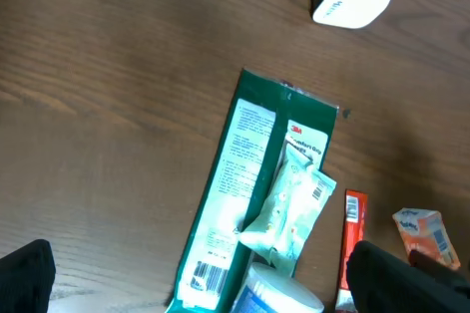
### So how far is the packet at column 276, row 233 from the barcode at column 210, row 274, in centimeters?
About 8.7 cm, straight-line.

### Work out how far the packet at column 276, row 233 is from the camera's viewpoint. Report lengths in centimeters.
It's about 35.2 cm away.

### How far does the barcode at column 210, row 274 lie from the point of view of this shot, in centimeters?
The barcode at column 210, row 274 sits about 36.0 cm away.

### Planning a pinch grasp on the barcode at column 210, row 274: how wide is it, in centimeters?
3.4 cm

